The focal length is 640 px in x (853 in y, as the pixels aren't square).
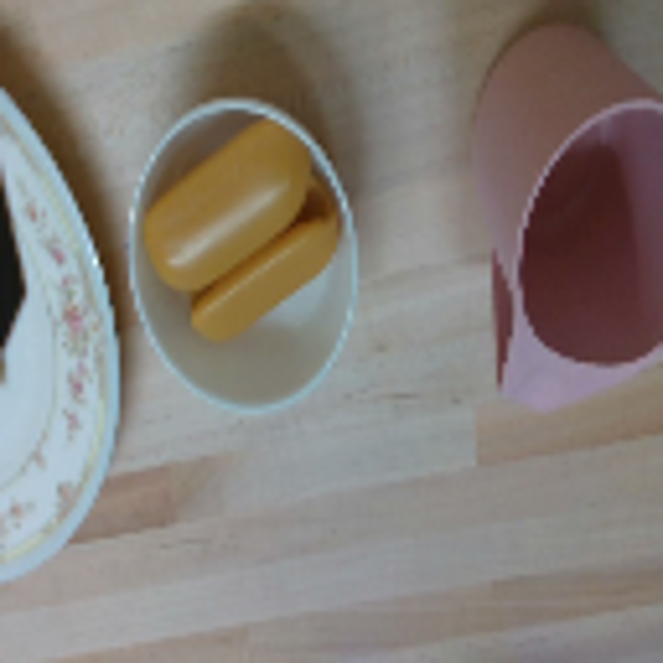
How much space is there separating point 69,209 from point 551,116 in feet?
0.73

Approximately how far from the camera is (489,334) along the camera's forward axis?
363 millimetres

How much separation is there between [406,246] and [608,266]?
0.10 meters

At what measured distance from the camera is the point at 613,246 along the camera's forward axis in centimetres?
29.6

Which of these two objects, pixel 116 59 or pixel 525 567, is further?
pixel 525 567

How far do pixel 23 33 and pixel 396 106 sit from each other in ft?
0.59

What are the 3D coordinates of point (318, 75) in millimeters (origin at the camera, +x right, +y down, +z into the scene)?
(-7, -93, 311)

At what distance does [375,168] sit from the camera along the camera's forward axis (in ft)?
1.08

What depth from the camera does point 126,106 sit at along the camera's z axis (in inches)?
12.45

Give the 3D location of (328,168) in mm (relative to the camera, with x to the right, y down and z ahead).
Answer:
(-2, -53, 279)

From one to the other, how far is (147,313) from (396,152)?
136 mm

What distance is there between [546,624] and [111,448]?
0.30m

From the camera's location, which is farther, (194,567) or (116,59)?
(194,567)

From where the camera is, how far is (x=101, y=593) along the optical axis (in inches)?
17.02

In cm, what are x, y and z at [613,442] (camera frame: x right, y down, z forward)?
(16.9, 5.1, 38.9)

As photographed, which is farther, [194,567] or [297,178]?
[194,567]

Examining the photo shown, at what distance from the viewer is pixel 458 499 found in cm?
40.4

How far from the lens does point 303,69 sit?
31.0cm

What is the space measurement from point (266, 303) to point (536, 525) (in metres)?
0.22

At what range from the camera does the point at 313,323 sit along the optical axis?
1.068 ft

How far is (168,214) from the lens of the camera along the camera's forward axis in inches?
11.34
